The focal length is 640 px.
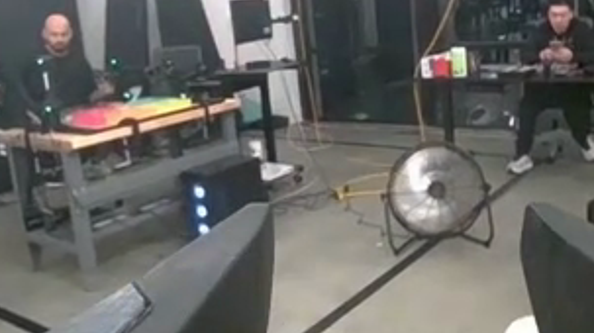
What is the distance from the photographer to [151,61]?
4234mm

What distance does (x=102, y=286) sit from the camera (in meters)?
3.59

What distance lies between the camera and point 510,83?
172.41 inches

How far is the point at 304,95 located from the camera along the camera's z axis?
5640mm

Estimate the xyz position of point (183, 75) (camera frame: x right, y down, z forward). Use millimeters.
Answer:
(-725, -592, 4136)

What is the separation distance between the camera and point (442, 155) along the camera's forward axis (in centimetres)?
348.3

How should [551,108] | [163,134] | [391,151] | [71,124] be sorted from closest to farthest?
[71,124] → [163,134] → [551,108] → [391,151]

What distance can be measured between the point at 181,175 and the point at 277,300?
1089 millimetres

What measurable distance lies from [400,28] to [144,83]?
247.8cm

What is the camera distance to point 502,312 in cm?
284.3

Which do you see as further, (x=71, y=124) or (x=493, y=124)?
(x=493, y=124)

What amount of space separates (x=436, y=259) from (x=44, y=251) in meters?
2.44

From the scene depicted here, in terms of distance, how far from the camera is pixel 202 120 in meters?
3.99

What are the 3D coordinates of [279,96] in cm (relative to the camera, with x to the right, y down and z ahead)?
(-14.1, -59.3, 538.0)

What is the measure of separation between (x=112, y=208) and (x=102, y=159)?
484 millimetres

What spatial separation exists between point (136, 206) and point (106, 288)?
0.69m

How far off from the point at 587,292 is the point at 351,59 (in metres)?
5.78

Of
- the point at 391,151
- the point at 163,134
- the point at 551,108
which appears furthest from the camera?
the point at 391,151

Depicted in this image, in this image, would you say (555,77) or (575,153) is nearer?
(555,77)

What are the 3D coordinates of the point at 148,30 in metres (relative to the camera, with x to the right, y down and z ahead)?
(-1.055, -0.976, 4.569)

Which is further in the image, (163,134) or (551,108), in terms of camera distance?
(551,108)

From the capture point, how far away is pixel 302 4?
19.633ft

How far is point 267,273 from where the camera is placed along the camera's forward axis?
99 mm
